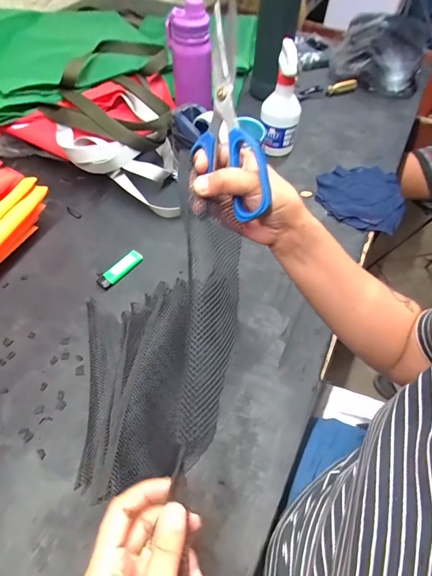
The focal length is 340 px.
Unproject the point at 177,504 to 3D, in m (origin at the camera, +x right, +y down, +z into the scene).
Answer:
(-0.026, 0.148, 0.230)

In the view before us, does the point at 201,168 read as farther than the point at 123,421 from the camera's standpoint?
No

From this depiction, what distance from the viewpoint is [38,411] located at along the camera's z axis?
415mm

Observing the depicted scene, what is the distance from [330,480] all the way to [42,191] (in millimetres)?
558

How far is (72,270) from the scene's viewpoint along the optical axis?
1.774 ft

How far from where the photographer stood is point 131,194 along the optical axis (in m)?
0.618

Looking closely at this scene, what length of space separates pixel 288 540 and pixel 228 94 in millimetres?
434

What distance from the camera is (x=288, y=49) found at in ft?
1.955

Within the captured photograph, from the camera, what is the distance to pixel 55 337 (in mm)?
474

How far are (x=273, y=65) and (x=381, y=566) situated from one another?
81.7cm

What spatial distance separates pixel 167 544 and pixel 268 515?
0.189 m

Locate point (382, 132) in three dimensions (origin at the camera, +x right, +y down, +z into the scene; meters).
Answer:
(0.395, -0.370, 0.800)

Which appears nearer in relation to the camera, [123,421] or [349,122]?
[123,421]

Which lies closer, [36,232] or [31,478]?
[31,478]

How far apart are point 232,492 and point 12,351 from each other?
1.108ft

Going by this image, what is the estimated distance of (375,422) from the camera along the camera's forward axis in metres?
0.267

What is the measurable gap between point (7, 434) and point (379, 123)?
3.174 ft

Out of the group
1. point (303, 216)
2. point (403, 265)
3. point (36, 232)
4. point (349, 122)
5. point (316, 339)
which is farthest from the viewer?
point (403, 265)

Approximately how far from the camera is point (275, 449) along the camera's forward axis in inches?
15.57

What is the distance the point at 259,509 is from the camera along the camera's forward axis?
0.365m

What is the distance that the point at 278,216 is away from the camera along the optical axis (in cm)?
30.0

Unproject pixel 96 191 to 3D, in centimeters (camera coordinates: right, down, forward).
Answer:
(-22.6, -18.2, 63.7)

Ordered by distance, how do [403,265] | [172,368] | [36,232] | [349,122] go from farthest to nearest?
1. [403,265]
2. [349,122]
3. [36,232]
4. [172,368]
